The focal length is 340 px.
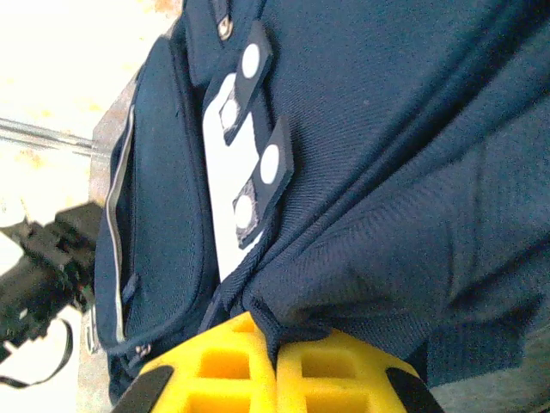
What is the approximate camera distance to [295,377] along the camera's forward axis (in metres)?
0.061

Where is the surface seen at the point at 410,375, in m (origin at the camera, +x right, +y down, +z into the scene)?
(0.024, 0.032, 0.061)

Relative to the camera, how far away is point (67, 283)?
281 millimetres

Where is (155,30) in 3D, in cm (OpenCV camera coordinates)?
(-17.3, -24.2, 46.7)

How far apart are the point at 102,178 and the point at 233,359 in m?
0.614

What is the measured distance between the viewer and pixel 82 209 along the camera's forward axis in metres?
0.314

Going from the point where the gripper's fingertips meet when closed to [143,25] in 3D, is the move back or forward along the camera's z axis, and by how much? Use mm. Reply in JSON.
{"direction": "forward", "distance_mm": 363}

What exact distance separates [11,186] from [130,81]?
32.3 cm

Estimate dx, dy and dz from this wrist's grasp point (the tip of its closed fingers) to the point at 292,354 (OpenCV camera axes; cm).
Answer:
(0.2, -0.4, -2.5)

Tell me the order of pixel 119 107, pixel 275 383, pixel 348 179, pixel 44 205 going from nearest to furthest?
pixel 275 383 → pixel 348 179 → pixel 119 107 → pixel 44 205

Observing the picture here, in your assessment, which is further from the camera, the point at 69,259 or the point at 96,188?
the point at 96,188

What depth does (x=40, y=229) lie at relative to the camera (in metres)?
0.288

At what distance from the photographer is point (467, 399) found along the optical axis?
15.0 cm

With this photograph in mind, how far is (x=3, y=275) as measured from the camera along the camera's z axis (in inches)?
10.68

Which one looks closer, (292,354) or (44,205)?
(292,354)

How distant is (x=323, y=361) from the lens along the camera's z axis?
0.072 m

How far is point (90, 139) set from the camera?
28.48 inches

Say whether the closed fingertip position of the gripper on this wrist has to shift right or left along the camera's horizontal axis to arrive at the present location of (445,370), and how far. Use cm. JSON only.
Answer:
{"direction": "right", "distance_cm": 4.6}

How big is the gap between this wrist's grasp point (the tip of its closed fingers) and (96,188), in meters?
0.628

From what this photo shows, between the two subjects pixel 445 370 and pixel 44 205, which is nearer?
pixel 445 370

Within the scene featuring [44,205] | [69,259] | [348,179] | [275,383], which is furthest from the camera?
[44,205]

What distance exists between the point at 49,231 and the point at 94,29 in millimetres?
318

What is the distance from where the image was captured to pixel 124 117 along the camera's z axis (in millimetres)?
549

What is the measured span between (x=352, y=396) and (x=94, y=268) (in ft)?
0.863

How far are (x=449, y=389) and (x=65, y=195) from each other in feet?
2.481

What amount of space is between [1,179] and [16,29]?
307 mm

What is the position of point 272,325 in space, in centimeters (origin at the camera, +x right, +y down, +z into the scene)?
(-0.1, 2.7, 7.3)
